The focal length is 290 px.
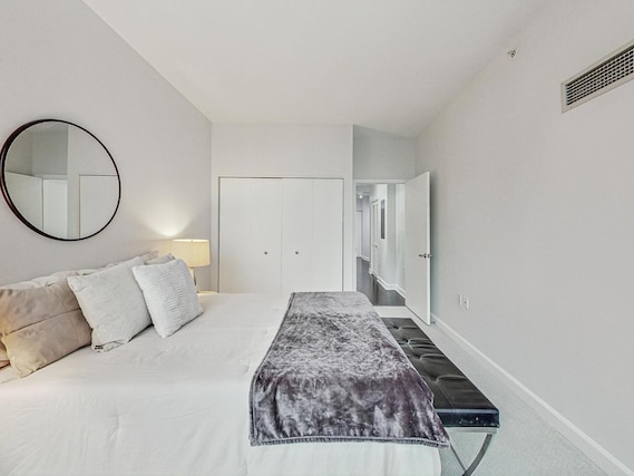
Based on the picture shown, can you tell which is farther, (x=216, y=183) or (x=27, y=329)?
(x=216, y=183)

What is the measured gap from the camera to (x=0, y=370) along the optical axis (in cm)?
124

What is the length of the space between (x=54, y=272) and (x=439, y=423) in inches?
85.1

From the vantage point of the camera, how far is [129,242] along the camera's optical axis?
243 centimetres

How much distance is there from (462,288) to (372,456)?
233 centimetres

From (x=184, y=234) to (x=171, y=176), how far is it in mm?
655

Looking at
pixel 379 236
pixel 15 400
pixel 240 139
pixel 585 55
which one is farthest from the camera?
pixel 379 236

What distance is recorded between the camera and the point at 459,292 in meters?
3.06

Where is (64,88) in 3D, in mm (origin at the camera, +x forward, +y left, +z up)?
(1837, 1523, 902)

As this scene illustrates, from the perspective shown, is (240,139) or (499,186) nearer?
(499,186)

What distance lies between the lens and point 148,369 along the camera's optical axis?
49.3 inches

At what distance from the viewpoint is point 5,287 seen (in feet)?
4.79

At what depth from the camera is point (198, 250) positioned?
292cm

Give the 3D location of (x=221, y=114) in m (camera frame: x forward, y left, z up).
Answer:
(3.74, 1.19, 1.55)

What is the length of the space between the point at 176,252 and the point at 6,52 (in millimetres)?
1724

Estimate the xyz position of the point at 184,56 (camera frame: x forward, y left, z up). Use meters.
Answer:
(2.53, 1.12, 1.54)

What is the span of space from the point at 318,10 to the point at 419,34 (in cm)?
77

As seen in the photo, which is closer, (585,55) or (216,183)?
(585,55)

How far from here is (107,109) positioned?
217cm

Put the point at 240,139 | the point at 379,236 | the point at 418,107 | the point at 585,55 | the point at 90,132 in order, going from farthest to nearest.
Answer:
1. the point at 379,236
2. the point at 240,139
3. the point at 418,107
4. the point at 90,132
5. the point at 585,55

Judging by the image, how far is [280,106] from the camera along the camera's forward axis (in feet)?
11.3

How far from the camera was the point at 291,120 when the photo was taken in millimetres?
3889

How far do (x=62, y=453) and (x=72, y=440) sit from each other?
54 millimetres
